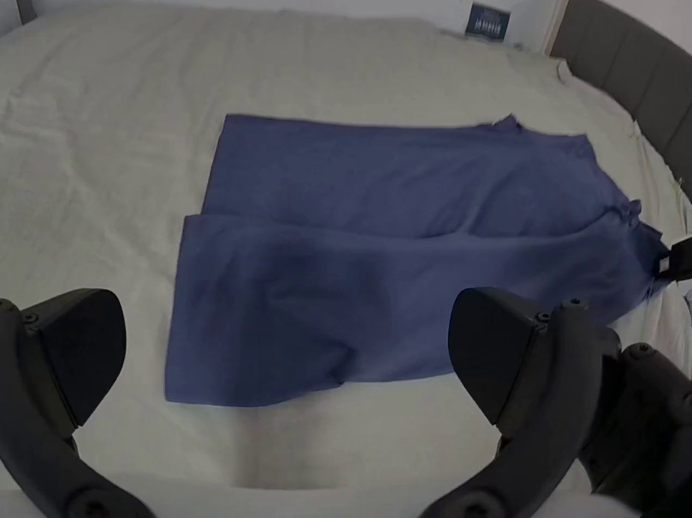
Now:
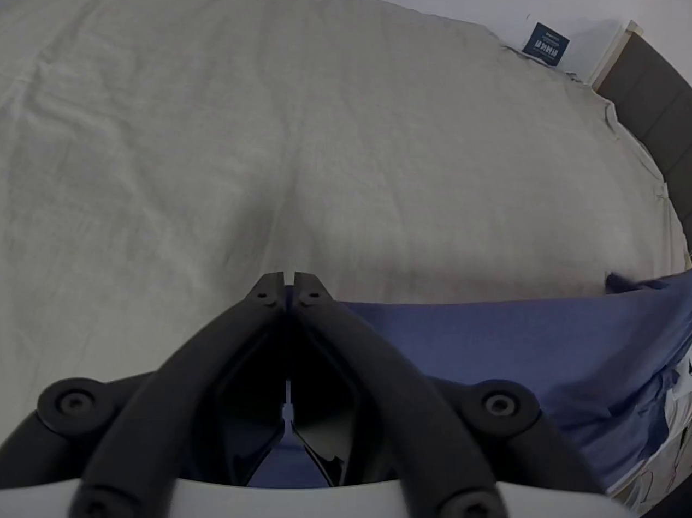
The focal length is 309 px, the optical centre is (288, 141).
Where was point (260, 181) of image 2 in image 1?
[168, 158]
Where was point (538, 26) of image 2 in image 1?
[474, 6]
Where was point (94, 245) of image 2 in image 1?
[39, 215]
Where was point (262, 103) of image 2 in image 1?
[179, 104]
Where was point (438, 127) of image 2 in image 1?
[346, 103]
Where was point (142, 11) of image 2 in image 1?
[93, 51]
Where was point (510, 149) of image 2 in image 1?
[428, 112]
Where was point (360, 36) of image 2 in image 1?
[281, 43]
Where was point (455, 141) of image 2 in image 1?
[362, 111]
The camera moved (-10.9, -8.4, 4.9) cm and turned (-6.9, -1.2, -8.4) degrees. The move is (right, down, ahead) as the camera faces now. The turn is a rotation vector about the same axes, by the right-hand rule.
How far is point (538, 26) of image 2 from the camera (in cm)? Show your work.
In image 1: (474, 6)
Lens distortion: too large to triangulate
Depth by eye: about 79.6 cm
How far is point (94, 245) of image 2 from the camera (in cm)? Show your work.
In image 1: (39, 215)
Lens distortion: too large to triangulate
Depth by eye: about 23.2 cm
